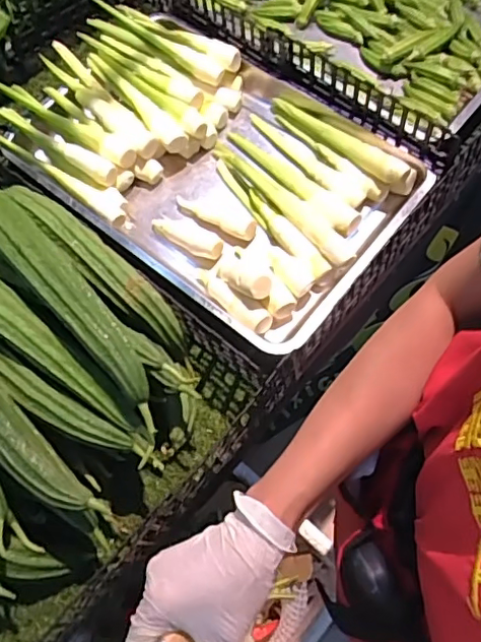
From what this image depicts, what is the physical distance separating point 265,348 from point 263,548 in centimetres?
38.4

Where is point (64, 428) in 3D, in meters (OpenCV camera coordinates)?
(-0.192, 0.116, 0.639)

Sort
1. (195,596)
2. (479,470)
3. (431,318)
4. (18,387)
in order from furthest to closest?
1. (18,387)
2. (431,318)
3. (195,596)
4. (479,470)

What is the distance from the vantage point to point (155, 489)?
0.743 m

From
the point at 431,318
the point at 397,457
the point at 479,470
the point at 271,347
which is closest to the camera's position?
the point at 479,470

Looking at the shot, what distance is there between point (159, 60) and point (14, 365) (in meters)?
0.555

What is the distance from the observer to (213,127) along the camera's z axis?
2.947 ft

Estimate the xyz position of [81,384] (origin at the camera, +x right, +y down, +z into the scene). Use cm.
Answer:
(-17.4, 6.9, 64.1)

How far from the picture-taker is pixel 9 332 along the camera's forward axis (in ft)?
2.121

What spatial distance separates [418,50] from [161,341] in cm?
61.4

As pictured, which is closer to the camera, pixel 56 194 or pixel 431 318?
pixel 431 318

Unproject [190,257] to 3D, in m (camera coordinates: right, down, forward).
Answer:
(-0.073, -0.093, 0.848)

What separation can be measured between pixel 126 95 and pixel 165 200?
179 millimetres

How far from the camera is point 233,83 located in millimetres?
948

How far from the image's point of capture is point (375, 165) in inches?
33.09

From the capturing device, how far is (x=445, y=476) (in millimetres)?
371

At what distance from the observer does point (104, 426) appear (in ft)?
2.102

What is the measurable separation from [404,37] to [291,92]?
0.201m

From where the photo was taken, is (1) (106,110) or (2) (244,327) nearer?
(2) (244,327)

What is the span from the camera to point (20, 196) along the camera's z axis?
740mm

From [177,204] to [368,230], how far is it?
0.982ft

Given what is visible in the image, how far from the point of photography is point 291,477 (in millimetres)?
412
